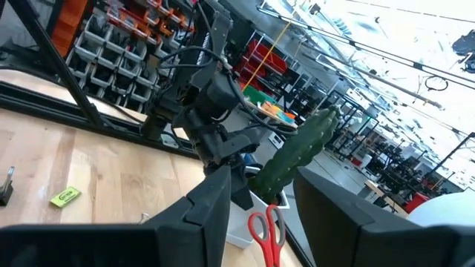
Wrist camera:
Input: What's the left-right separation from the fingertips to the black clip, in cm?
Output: 33.9cm to the left.
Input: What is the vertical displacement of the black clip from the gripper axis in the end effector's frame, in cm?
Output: 13.5cm down.
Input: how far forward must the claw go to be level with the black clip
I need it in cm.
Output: 19.3cm.
